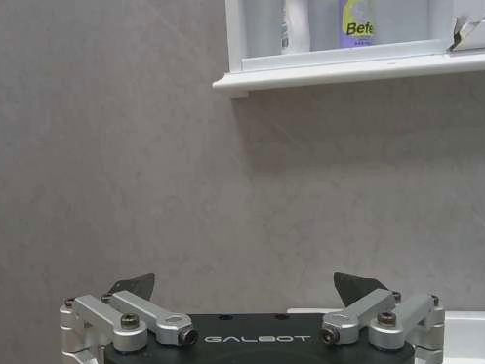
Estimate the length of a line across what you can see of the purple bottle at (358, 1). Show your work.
Actual span ~ 4.2 cm
Opposite edges: (340, 1), (372, 1)
Apparent span = 372 - 340 = 32 px
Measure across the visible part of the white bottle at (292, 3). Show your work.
Actual span ~ 3.4 cm
Opposite edges: (283, 3), (308, 3)
Apparent span = 308 - 283 = 25 px
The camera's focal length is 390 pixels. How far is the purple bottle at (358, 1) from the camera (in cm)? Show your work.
Depth = focal length * actual span / apparent span = 390 * 4.2 / 32 = 51.2 cm
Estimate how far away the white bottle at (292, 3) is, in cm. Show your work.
Depth = focal length * actual span / apparent span = 390 * 3.4 / 25 = 53.0 cm
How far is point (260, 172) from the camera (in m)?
0.653
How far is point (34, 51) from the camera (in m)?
0.697
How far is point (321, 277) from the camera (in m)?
0.663
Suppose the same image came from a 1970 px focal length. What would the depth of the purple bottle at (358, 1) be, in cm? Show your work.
Depth = focal length * actual span / apparent span = 1970 * 4.2 / 32 = 258.6 cm
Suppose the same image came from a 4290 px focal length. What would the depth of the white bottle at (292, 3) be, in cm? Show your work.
Depth = focal length * actual span / apparent span = 4290 * 3.4 / 25 = 583.4 cm
